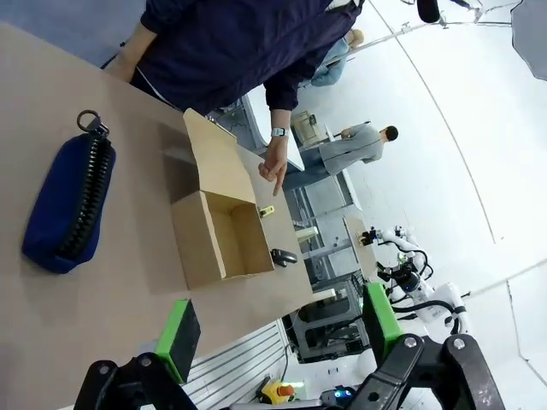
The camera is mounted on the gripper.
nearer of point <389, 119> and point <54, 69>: point <54, 69>
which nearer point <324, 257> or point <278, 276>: point <278, 276>
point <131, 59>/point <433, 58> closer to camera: point <131, 59>
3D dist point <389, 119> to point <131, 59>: 3.91 m
